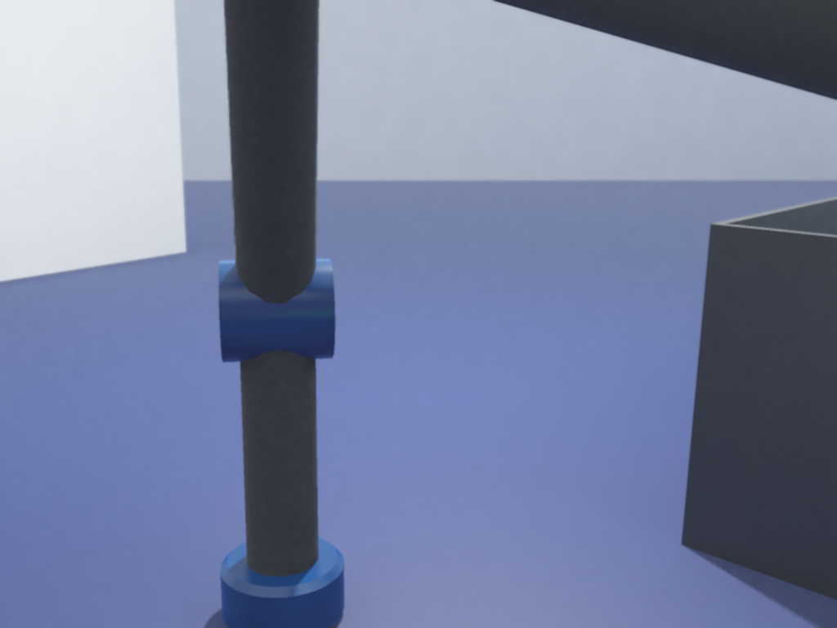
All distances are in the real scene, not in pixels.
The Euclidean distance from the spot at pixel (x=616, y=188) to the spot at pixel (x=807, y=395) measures 9 feet.
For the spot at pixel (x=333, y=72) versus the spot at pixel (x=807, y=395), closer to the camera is the spot at pixel (x=807, y=395).
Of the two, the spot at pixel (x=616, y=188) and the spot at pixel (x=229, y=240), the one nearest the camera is the spot at pixel (x=229, y=240).
